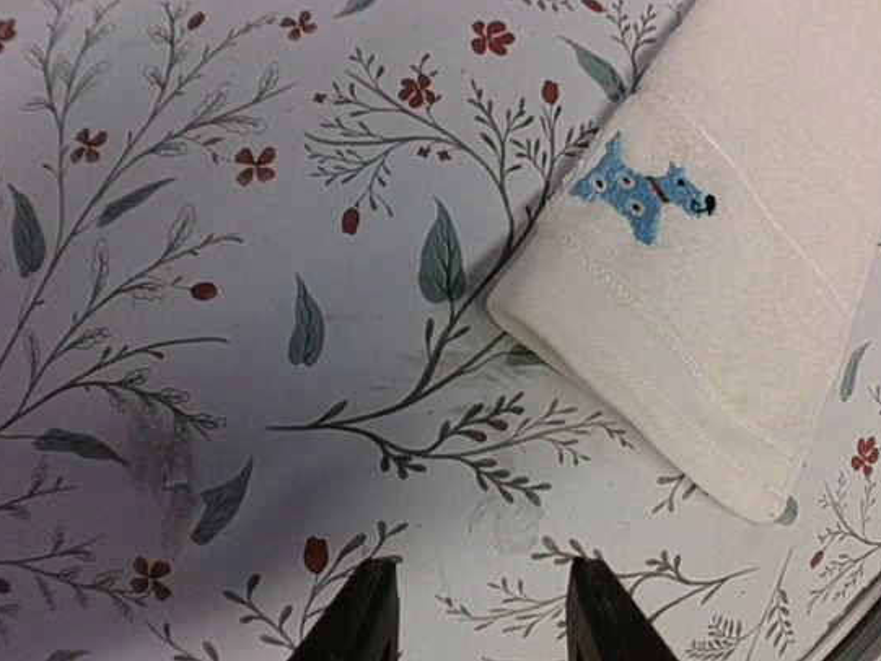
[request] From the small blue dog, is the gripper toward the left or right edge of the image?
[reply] left
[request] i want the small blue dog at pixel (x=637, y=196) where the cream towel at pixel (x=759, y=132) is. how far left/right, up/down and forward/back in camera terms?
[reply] 63 millimetres right; 35 millimetres up; 26 millimetres forward
